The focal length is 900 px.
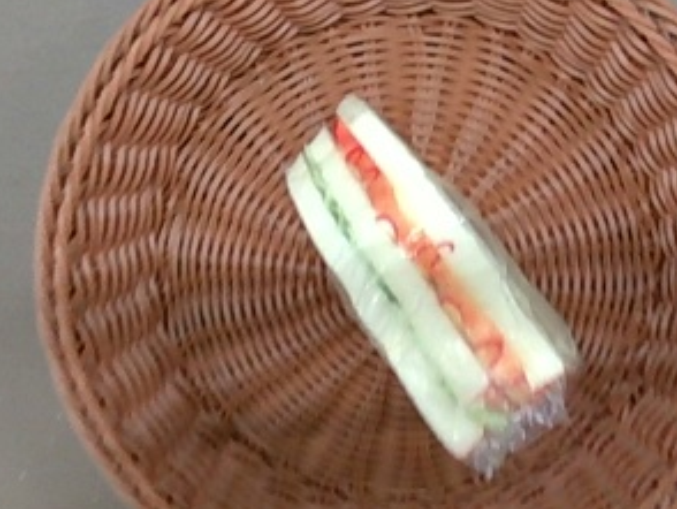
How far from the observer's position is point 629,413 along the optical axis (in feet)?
1.25

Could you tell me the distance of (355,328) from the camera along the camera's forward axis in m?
0.39

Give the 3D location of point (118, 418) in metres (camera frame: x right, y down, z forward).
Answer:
(-0.091, 0.069, 0.380)

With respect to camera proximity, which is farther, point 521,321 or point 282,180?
point 282,180

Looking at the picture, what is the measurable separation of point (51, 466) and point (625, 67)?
31.6cm

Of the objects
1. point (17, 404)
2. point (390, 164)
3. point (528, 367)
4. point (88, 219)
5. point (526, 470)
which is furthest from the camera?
point (17, 404)

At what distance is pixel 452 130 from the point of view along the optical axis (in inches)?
14.72

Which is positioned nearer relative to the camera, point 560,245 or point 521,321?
point 521,321

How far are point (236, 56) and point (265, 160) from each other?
0.04 m

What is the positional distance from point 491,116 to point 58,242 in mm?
181

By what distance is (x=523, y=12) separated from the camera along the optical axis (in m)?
0.35

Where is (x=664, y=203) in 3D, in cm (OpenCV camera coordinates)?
(13.8, -2.2, 36.9)

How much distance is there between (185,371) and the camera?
41.2cm

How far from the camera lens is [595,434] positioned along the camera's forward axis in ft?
1.28

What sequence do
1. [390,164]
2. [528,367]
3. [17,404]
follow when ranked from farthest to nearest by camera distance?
[17,404] > [390,164] > [528,367]

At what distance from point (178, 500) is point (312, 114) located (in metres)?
0.17

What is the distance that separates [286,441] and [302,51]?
17.3 cm

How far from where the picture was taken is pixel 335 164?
342 millimetres

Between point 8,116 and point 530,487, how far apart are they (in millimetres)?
285

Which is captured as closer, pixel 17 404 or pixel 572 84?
pixel 572 84

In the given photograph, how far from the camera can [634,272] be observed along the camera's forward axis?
38.0 centimetres

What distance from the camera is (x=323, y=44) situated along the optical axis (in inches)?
15.02

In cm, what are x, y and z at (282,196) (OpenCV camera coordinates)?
(-2.3, -2.4, 39.0)
